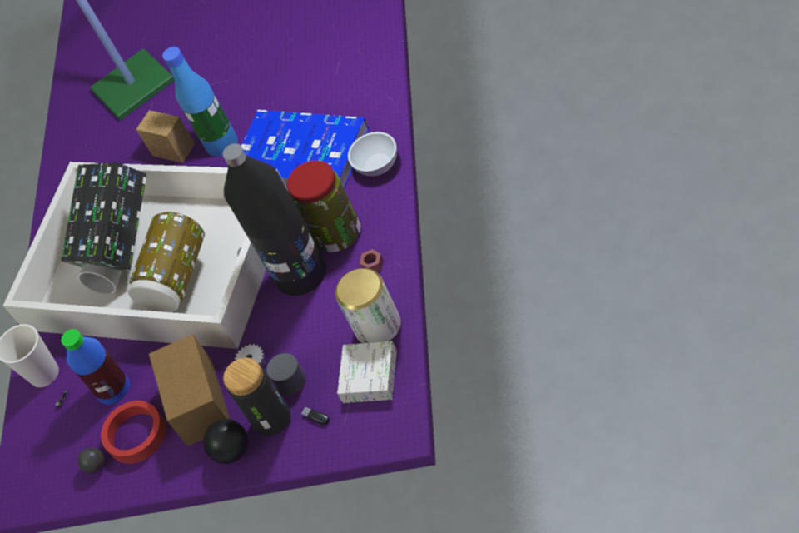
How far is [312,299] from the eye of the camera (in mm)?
2250

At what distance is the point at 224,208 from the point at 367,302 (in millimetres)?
442

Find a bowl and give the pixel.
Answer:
(373, 153)

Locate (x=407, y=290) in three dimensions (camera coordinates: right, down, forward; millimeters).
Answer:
(12, 37, 2211)

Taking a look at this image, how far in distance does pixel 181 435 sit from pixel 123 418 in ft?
0.431

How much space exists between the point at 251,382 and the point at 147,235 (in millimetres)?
384

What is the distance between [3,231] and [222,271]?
1691mm

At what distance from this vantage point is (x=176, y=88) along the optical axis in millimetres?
2375

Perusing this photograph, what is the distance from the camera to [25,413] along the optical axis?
227.1 cm

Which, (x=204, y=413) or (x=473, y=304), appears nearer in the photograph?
(x=204, y=413)

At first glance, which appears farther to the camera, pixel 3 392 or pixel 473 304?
pixel 3 392

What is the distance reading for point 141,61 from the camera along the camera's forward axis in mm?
2667

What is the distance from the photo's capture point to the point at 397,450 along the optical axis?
2049 mm

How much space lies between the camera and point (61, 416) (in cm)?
224.7

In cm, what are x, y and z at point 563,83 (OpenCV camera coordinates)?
(41.8, -46.4, 359.8)

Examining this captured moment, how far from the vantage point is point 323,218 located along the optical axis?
2217 mm

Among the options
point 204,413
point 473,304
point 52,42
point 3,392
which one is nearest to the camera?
point 204,413

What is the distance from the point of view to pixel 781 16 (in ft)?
11.599
